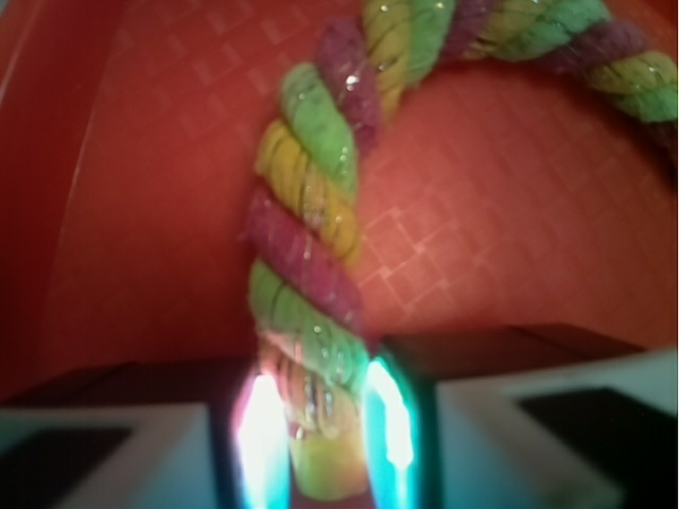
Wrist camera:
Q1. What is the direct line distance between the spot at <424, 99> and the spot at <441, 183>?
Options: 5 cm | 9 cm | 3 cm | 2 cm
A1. 2 cm

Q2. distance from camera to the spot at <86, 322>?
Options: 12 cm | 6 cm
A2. 6 cm

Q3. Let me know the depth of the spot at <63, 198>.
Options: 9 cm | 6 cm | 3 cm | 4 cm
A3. 6 cm

